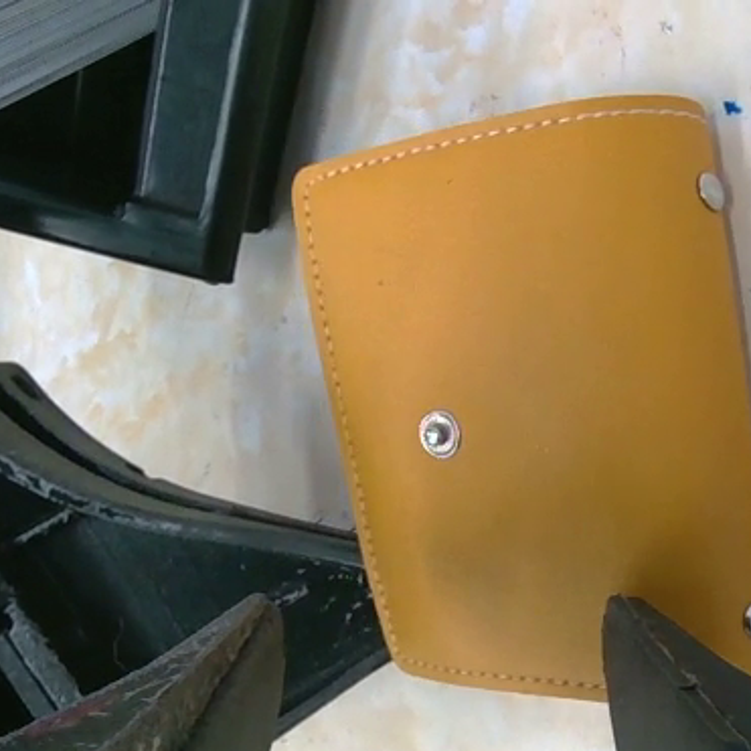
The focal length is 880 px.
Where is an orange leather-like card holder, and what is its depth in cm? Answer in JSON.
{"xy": [521, 274], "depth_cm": 15.2}
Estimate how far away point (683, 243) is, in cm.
14.7
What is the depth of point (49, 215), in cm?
21.3
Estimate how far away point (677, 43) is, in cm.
16.0
